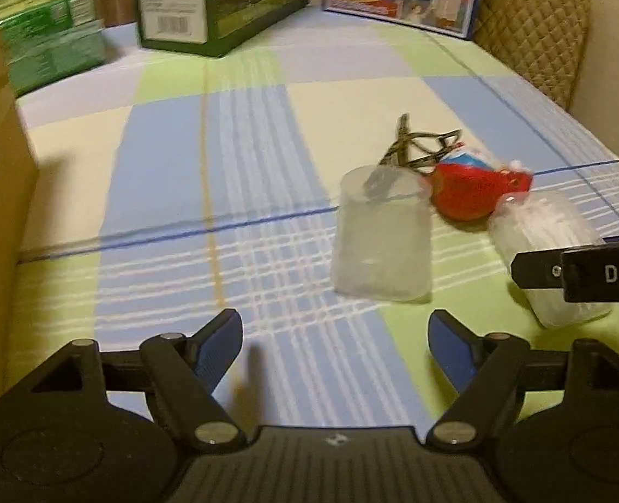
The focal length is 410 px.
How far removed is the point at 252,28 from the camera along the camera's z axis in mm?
444

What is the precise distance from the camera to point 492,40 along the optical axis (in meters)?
0.602

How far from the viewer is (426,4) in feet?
1.564

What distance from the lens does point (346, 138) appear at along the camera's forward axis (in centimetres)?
30.6

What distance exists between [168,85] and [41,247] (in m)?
0.215

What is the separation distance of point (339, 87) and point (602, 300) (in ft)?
1.024

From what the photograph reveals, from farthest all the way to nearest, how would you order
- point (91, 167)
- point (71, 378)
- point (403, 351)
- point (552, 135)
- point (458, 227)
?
point (552, 135) > point (91, 167) > point (458, 227) > point (403, 351) > point (71, 378)

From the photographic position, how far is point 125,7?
1122 millimetres

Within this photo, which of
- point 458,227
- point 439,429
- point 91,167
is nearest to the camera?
point 439,429

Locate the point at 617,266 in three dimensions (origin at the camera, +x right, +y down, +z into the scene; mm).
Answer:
(106, 8, 112)

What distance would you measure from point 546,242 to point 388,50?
1.116 feet

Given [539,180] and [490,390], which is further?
[539,180]

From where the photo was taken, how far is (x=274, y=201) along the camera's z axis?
0.256 meters

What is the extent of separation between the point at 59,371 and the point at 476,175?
220mm

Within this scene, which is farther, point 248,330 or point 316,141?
point 316,141

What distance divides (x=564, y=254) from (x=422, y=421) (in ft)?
0.303

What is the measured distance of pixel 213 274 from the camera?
0.706ft

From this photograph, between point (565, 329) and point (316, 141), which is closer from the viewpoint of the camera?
point (565, 329)

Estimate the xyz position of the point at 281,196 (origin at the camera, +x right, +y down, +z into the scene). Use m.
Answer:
(-0.018, -0.035, 0.258)

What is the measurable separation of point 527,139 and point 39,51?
510mm

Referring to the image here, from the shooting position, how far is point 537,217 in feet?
0.685

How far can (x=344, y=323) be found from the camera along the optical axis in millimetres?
198

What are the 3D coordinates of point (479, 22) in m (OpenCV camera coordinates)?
(0.282, -0.381, 0.561)
